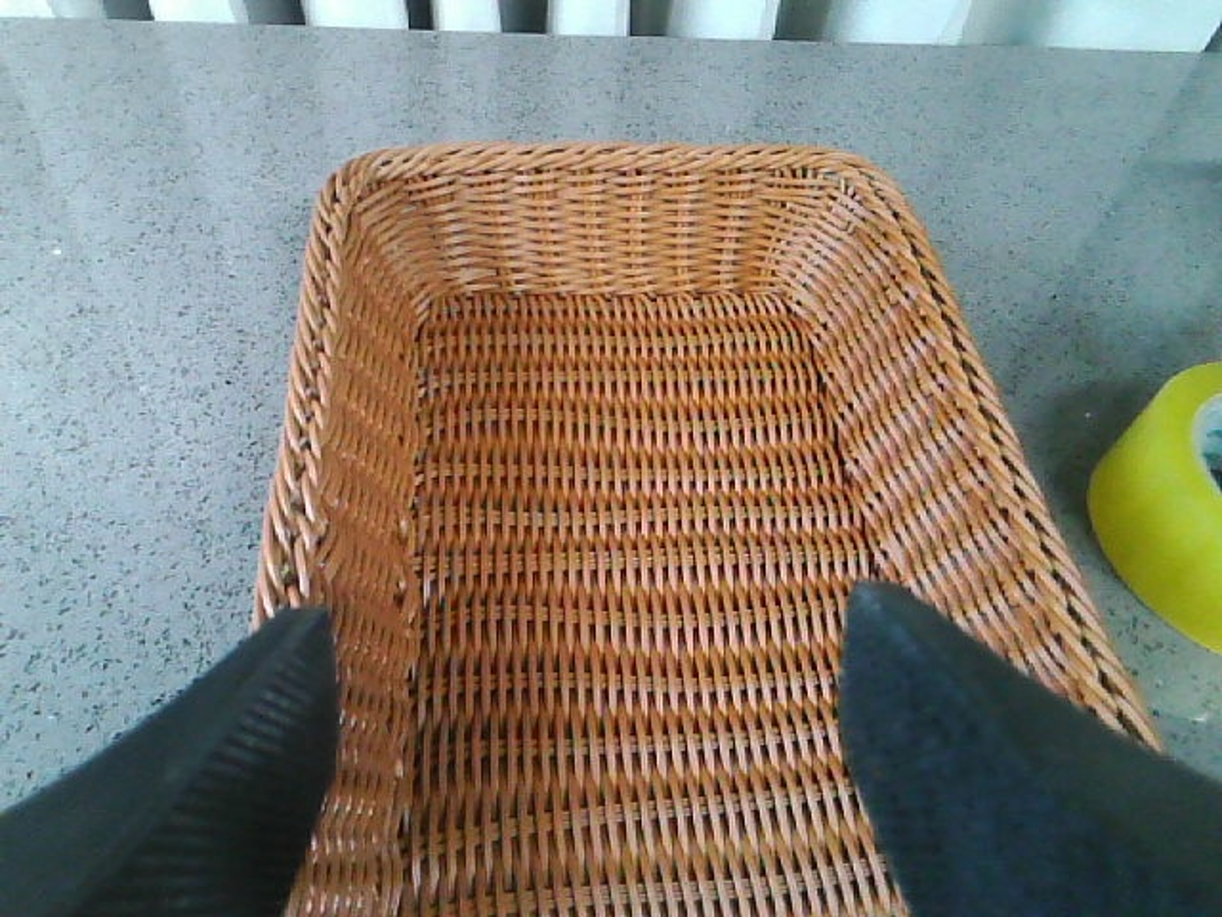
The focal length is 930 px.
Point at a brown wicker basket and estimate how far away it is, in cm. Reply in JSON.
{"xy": [625, 400], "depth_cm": 38.9}
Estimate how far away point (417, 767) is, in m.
0.290
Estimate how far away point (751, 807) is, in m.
0.290
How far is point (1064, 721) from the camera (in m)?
0.080
